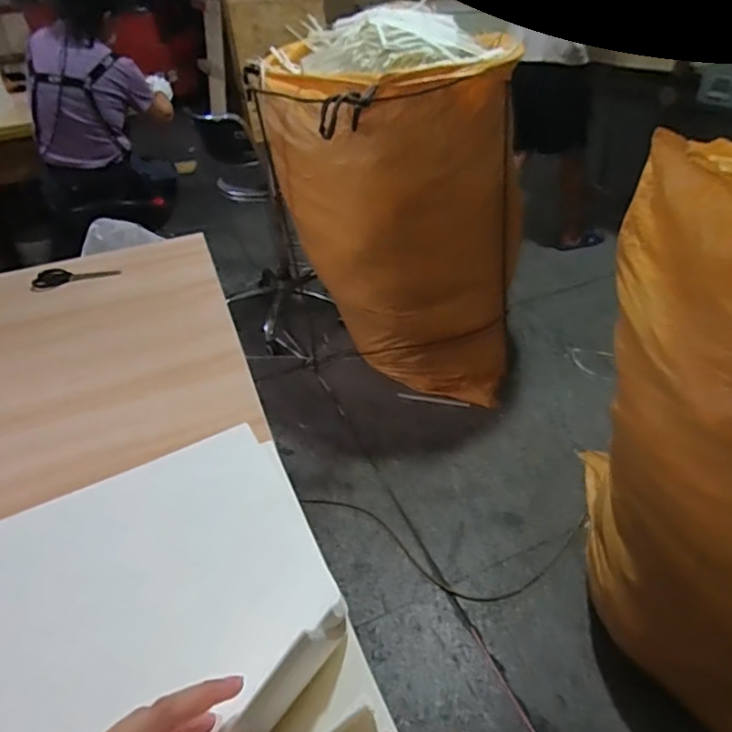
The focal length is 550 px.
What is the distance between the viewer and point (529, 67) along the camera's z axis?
234.2 cm

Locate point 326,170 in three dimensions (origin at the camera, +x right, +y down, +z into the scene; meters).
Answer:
(-0.110, -0.545, 1.552)

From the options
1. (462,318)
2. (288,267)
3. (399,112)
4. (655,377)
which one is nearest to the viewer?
(655,377)

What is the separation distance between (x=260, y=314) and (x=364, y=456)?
0.918 m

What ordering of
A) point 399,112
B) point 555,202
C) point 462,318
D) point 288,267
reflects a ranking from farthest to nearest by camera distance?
point 555,202 → point 288,267 → point 462,318 → point 399,112

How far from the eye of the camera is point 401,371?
76.24 inches

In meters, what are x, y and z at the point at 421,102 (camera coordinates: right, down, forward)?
(0.142, -0.666, 1.406)

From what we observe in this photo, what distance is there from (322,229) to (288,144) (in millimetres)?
273

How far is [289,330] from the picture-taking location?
2.245 meters

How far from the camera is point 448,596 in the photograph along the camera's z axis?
52.77 inches

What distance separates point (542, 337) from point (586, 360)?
0.194 meters

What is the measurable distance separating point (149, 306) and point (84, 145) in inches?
52.30

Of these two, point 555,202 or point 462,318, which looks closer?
point 462,318

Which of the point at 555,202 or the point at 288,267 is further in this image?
the point at 555,202

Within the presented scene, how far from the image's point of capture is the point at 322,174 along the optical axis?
61.85 inches

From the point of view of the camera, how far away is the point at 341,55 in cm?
157.5

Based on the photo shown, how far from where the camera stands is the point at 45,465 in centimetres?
72.0

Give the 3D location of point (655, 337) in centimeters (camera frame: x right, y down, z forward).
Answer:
(48.1, -4.7, 90.4)

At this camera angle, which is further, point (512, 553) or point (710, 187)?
point (512, 553)

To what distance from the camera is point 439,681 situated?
1.197 meters

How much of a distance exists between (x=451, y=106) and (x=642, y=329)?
820mm

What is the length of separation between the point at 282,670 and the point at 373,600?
1.111 m

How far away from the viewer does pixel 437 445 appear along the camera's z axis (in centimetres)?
189.5
